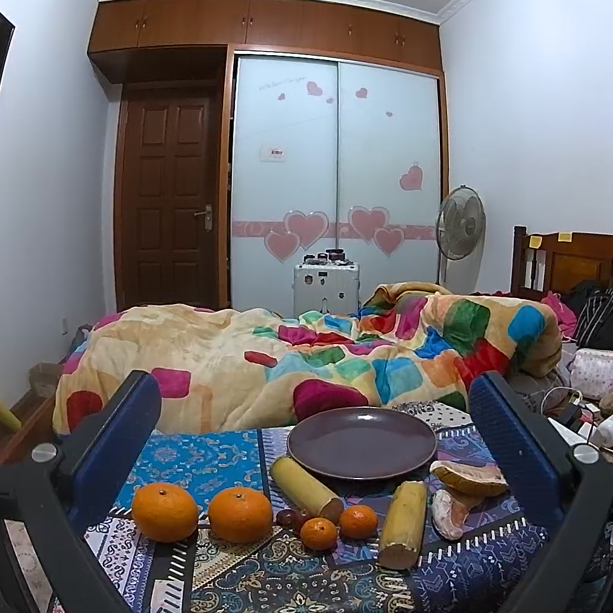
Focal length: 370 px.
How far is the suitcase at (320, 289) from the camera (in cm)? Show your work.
Actual span ≈ 35.4 cm
Endpoints: (293, 290), (358, 288)
Span in the image = √((358 - 293)² + (290 - 288)²) = 65 px
Distance = focal length · actual span / span in the image = 370 · 35.4 / 65 = 201.5 cm
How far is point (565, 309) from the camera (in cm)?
129.3
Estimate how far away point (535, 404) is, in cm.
79.1
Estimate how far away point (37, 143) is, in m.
1.463
